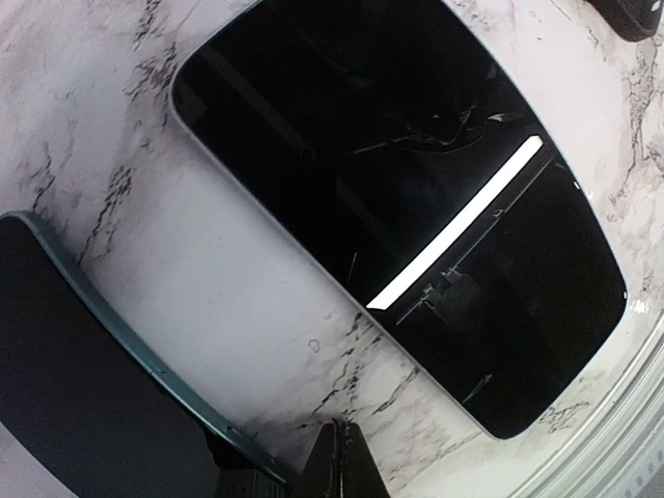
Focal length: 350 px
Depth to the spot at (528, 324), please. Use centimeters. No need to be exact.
9 cm
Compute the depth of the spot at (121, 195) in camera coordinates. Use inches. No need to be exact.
3 in
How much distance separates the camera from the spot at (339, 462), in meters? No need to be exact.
0.07 m
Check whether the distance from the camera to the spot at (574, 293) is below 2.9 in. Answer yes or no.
no
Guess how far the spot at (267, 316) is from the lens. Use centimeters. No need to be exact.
9 cm
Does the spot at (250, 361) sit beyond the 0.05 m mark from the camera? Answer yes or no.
yes
